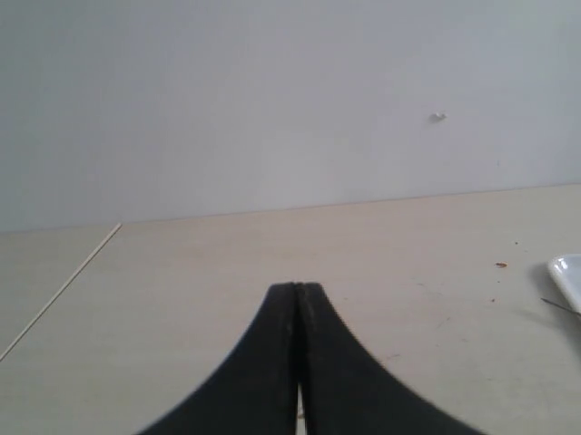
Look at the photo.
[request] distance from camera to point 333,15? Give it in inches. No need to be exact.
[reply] Close to 23 inches.
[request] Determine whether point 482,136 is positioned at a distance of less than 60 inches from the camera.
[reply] Yes.
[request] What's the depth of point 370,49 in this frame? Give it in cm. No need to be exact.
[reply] Somewhere near 60 centimeters.
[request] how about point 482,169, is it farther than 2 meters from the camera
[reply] No.
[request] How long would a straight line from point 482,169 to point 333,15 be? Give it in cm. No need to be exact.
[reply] Straight line: 32 centimeters.
